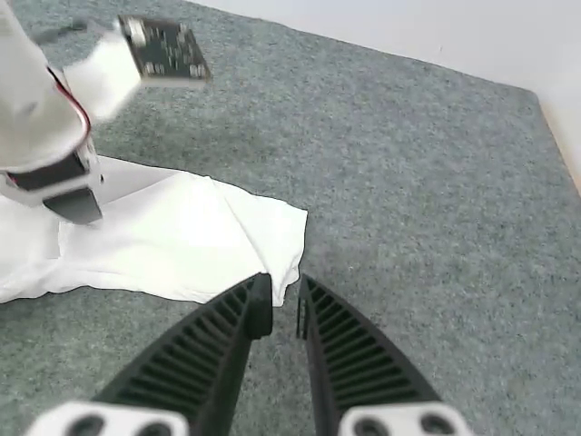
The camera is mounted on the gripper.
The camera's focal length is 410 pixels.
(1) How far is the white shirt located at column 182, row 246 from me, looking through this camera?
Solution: 31.9 cm
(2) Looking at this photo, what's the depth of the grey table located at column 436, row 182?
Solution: 44.4 cm
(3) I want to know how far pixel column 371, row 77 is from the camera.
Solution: 50.0 cm
